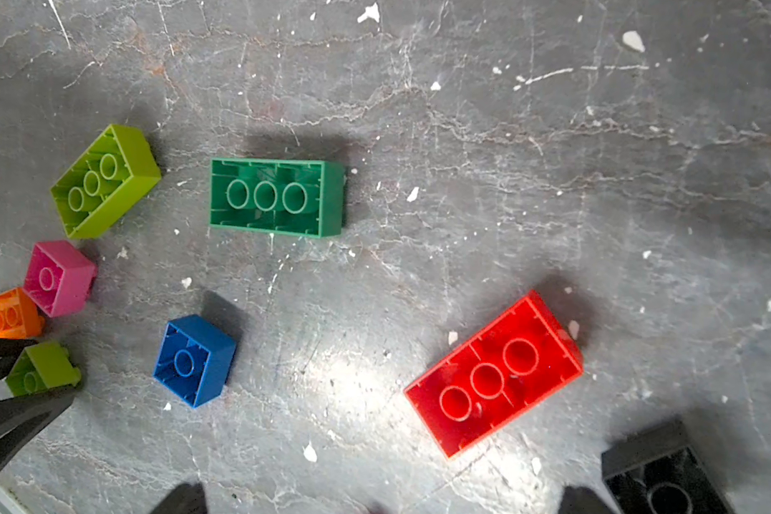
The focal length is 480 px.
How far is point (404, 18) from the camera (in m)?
0.219
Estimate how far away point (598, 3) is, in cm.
18.8
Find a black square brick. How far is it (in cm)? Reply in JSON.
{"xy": [673, 501], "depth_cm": 16.8}
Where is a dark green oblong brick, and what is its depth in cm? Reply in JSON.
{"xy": [278, 195], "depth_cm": 22.4}
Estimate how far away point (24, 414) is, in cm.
27.1
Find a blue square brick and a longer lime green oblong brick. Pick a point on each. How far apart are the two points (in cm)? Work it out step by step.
Blue square brick: pixel (193, 359), depth ~ 25.1 cm
Longer lime green oblong brick: pixel (105, 179), depth ~ 26.8 cm
Gap in the image plane ~ 10.5 cm
Depth gap = 26.8 - 25.1 = 1.7 cm
Straight-line distance = sqrt(gap in the image plane**2 + depth gap**2) = sqrt(10.5**2 + 1.7**2) = 10.6 cm
